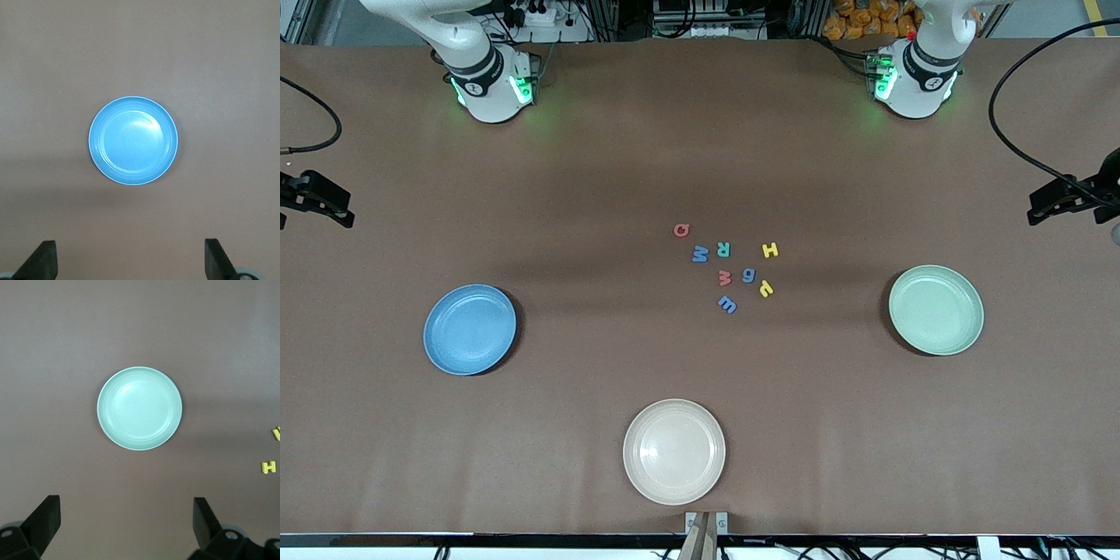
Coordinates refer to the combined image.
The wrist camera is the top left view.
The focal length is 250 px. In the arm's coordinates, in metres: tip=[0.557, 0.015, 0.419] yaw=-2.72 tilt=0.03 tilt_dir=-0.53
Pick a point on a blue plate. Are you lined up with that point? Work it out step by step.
Blue plate: pixel (132, 140)
Where the gripper would land: (145, 160)
Error right in the image ≈ -0.027 m
Error up in the image ≈ 0.047 m
Image right, in the arm's axes = (cos(yaw), sin(yaw)) = (cos(-2.72), sin(-2.72)) = (-0.912, -0.409)
Image up, in the arm's axes = (-sin(yaw), cos(yaw)) = (0.409, -0.912)
Move = error right · image right + error up · image up = -0.027 · (-0.912, -0.409) + 0.047 · (0.409, -0.912) = (0.044, -0.032) m
Goal = tip + move = (0.557, 0.015) + (0.044, -0.032) = (0.601, -0.017) m
Distance to move = √(0.044² + (-0.032)²) = 0.054 m
Lined up (within 0.02 m)? 0.054 ≥ 0.02, so no
